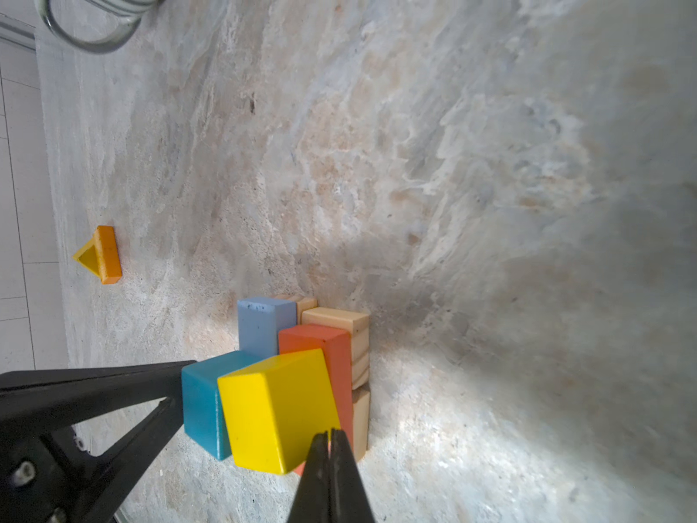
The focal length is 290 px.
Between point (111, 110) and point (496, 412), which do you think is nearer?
point (496, 412)

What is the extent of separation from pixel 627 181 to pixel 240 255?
0.179 m

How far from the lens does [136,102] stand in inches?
10.55

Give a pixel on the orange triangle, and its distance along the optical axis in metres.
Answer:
(103,256), 0.315 metres

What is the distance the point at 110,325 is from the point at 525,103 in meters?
0.463

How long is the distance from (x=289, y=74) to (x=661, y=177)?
151mm

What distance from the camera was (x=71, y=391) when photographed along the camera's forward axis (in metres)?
0.109

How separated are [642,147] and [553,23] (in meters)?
0.042

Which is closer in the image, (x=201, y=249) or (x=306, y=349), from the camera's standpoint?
(x=306, y=349)

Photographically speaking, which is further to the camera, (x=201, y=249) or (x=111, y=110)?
(x=111, y=110)

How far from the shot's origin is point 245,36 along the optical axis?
17.5cm

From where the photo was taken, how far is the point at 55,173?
1.569 ft

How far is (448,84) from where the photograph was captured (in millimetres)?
112

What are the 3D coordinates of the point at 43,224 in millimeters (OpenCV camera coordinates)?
(-598, -69, 540)

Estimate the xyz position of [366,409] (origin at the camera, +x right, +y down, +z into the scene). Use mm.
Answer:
(8, 65, 133)

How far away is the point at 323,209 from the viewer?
0.147 m

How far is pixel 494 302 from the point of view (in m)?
0.106

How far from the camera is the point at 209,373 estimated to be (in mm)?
116
